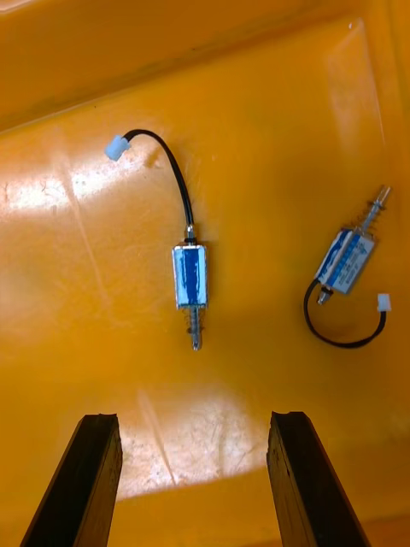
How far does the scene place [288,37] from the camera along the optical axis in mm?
146

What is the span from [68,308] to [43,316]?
15 millimetres

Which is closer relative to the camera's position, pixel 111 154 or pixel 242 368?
pixel 111 154

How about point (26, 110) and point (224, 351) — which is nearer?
point (26, 110)

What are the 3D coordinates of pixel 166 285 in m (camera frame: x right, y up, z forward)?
(-0.016, -0.010, 0.172)

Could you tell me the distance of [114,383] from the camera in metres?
0.184

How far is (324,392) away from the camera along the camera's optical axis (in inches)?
7.17

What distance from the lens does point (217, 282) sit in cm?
17.1

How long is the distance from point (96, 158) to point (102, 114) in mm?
20

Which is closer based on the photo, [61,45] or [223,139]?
[61,45]

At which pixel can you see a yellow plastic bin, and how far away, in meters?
(84, 205), 0.165 meters

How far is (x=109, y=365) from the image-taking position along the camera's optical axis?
0.182m

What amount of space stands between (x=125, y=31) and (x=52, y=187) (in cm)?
7.8

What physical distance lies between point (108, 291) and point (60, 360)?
0.161 feet

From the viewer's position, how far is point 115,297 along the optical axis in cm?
17.4

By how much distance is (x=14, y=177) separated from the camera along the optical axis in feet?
0.536

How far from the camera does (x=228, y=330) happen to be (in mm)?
176

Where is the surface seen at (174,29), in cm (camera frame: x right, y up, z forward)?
(-0.8, 8.7, 12.3)
